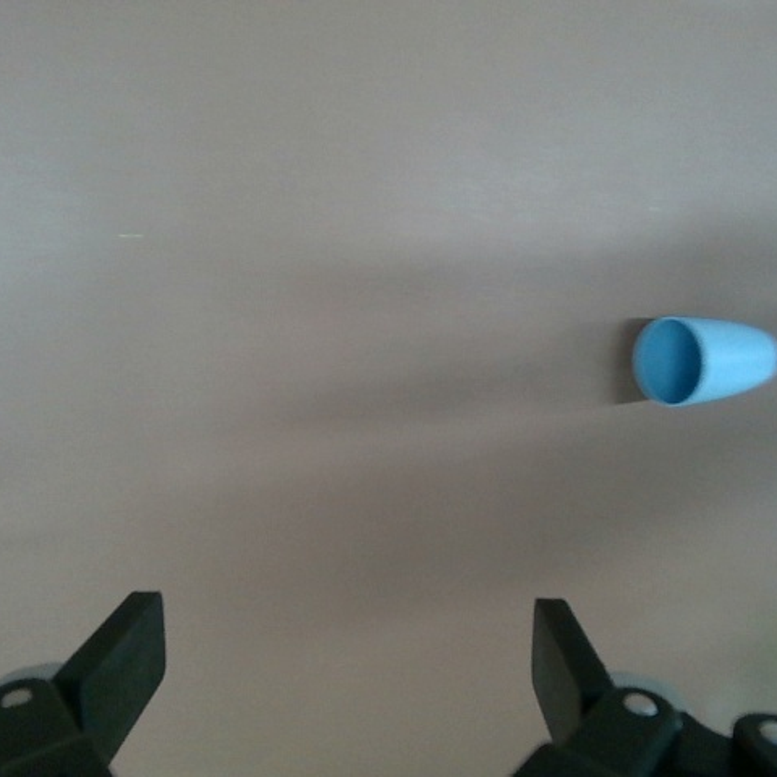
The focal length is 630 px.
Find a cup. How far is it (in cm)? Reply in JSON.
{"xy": [687, 360], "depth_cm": 57.7}
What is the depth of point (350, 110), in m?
0.459
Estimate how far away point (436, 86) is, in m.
0.473
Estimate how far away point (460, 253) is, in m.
0.508
